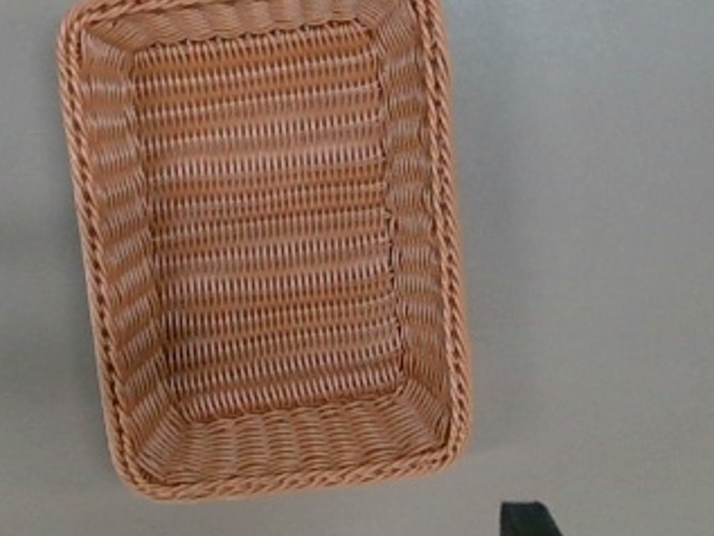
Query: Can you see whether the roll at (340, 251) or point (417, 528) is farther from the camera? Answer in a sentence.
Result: I don't see the roll anywhere in the frame.
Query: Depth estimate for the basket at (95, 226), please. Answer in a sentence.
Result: Its depth is about 55.2 cm.
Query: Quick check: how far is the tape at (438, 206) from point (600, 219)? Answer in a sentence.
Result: No tape in view, so I can't say.
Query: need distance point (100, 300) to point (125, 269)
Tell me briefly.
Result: Close to 3.1 cm.
